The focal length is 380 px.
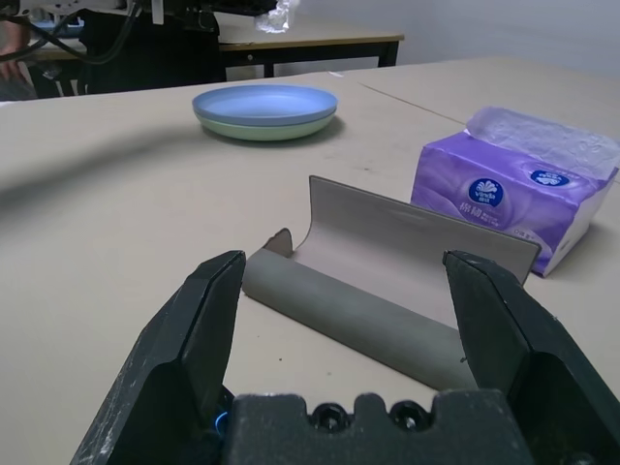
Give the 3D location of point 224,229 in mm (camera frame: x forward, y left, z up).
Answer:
(310, 66, 4)

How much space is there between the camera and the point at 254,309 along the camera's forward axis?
9.30 inches

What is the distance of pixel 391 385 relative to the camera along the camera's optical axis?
196mm

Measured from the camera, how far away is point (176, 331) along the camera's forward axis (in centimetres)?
8.3

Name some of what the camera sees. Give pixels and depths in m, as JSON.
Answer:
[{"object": "case", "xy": [387, 281], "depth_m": 0.262}, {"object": "pale green plate", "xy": [262, 132], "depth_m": 0.441}]

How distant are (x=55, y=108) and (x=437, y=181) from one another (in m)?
0.554

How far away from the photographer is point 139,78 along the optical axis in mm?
960

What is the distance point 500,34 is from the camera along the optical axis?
134.0 cm

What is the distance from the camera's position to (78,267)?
263 mm

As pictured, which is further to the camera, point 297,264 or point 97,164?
point 97,164

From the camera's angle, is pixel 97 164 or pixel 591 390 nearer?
pixel 591 390

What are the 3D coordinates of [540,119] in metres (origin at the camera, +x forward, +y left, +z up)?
(0.283, -0.174, 0.085)

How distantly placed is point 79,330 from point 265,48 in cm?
116.9

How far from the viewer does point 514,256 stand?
8.72 inches

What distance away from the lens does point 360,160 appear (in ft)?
1.432

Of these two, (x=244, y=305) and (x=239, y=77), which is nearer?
(x=244, y=305)

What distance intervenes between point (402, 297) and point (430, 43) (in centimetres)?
167.1

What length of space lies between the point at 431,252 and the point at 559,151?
13.0 cm
